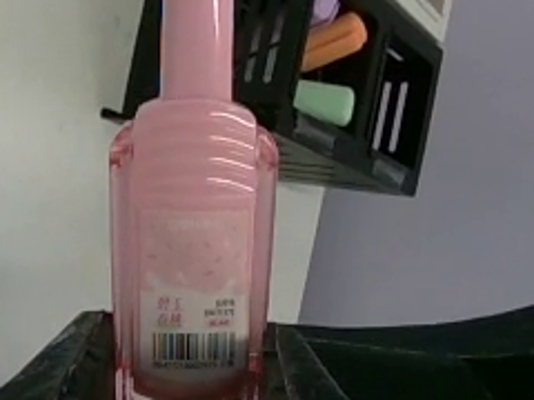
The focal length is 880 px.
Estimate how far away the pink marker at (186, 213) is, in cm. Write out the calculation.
True size: about 2.6 cm
Endpoints: (112, 213), (272, 213)
Size in pixels = 272 - 112 = 160 px
Depth = focal length * true size / size in pixels = 880 * 2.6 / 160 = 14.3 cm
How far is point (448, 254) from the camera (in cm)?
75.0
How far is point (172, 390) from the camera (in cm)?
14.3
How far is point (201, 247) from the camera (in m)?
0.138
